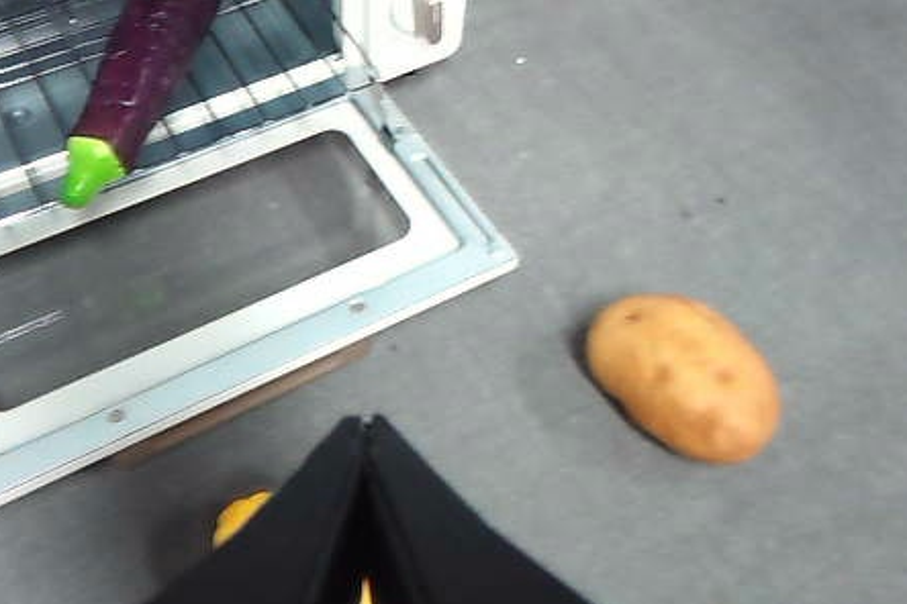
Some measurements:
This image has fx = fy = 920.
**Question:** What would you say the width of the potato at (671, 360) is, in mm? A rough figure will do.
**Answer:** 64

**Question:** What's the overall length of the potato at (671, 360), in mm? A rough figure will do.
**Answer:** 91

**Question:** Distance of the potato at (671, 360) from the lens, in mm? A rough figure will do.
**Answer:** 419

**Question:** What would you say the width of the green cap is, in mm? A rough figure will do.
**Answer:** 25

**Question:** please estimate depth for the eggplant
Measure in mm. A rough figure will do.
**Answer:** 480

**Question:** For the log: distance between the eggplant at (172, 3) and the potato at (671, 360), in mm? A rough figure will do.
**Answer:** 303

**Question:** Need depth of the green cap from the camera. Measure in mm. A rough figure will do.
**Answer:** 429

